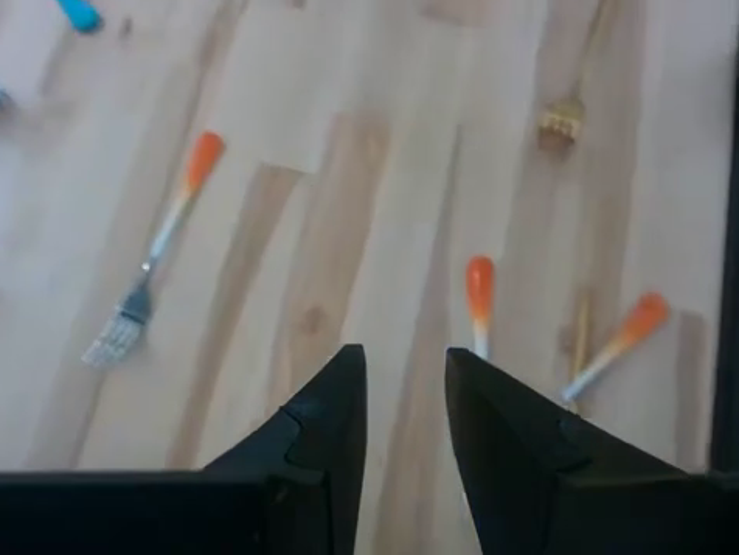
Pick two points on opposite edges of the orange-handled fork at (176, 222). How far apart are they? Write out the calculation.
True span ≈ 17.2 cm
Endpoints: (101, 365), (221, 139)
Span in pixels = √((221 − 101)² + (365 − 139)²) = 256 px
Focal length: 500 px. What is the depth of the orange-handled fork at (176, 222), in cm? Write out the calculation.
Distance from the camera = focal length × true span / span in pixels = 500 × 17.2 / 256 = 33.6 cm
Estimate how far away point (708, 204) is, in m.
0.336
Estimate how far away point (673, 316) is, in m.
0.320
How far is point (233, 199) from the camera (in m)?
0.345
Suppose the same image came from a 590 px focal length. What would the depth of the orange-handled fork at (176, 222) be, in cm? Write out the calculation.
Distance from the camera = focal length × true span / span in pixels = 590 × 17.2 / 256 = 39.6 cm
